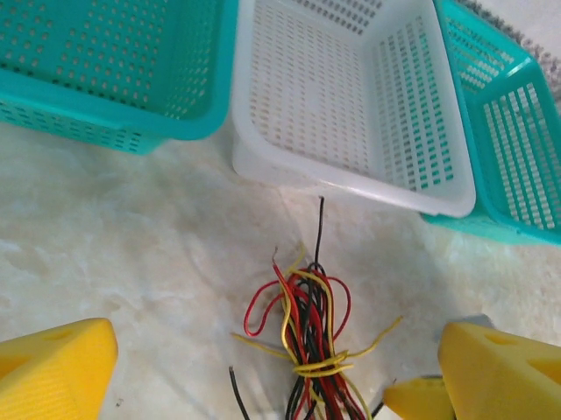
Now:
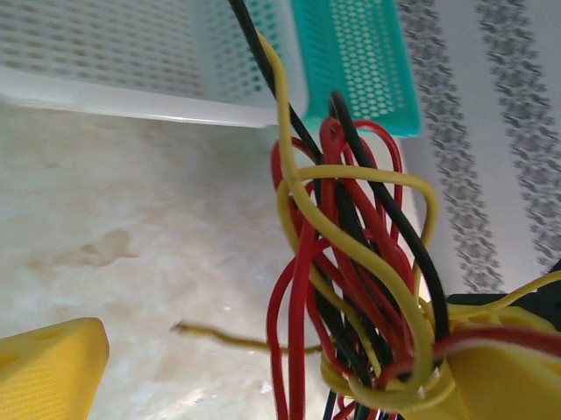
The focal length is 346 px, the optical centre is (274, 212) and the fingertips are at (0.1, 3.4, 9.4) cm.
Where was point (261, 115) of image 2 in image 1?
[434, 205]
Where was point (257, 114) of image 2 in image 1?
[431, 203]
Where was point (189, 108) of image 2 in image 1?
[383, 190]
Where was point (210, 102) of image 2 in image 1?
[398, 188]
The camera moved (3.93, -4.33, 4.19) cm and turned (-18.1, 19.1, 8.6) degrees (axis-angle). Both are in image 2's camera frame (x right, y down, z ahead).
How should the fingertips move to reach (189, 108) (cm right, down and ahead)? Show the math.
In image 1: (383, 190)
Lens distortion: small
With the camera's turn undone = (383, 190) rotated by (18.1, -19.1, -8.6) degrees = (254, 69)
Parallax in x = 254 − 189 = 65 px
Pixels from centre = 254 − 274 = -20 px
Depth = (focal length × move right − pixels from centre × move ahead) / parallax = (346 × 3.93 − (-20) × 4.19) / 65 = (1359.78 − (-83.8)) / 65 = 1443.58 / 65 = 22.2 cm
Right of the camera = (x − centre x) × depth / focal length = (189 − 274) × 22.2 / 346 = -5.5 cm
Down from the camera = (y − centre y) × depth / focal length = (108 − 212) × 22.2 / 346 = -6.7 cm
From the fingertips = (right, down, depth) − fingertips = (-5.5, -6.7, 22.2) − (0.1, 3.4, 9.4) = (-5.6, -10.1, 12.8) cm
Would closing now pinch that exact spot? no
